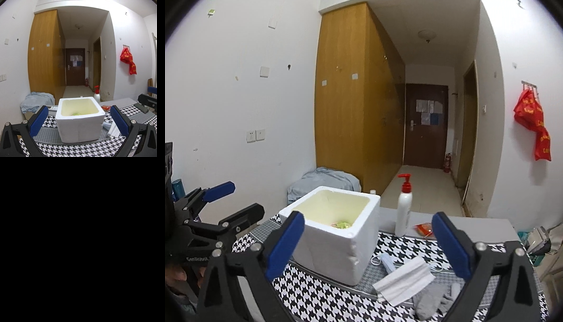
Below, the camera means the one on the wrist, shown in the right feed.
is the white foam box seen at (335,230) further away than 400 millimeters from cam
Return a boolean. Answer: False
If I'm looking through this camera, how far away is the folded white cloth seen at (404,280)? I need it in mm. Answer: Roughly 260 millimeters
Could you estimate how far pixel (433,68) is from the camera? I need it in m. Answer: Roughly 3.176 meters
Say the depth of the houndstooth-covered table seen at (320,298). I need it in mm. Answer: Roughly 238 millimeters
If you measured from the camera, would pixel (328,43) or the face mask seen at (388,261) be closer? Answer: The face mask seen at (388,261)
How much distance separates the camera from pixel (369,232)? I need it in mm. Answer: Roughly 318 millimeters
